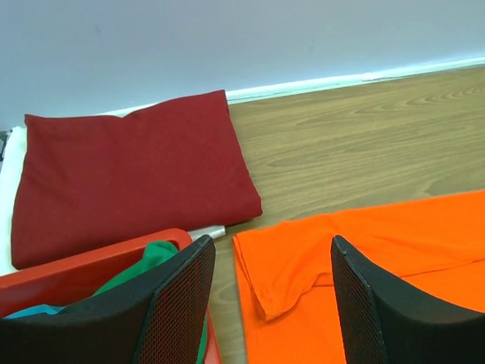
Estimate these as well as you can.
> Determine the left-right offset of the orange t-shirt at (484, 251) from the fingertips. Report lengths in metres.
Right: 0.25 m
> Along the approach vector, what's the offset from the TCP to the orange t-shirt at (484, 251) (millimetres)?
Approximately 136 mm
